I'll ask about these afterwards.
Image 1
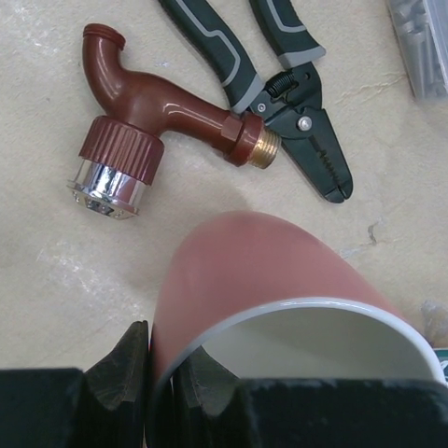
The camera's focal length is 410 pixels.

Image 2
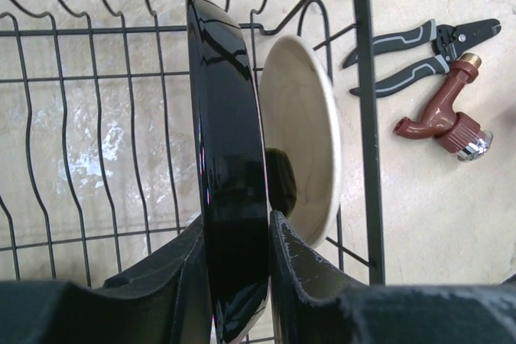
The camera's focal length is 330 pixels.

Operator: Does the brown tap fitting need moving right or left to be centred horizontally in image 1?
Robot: right
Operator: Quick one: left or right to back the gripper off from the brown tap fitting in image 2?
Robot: left
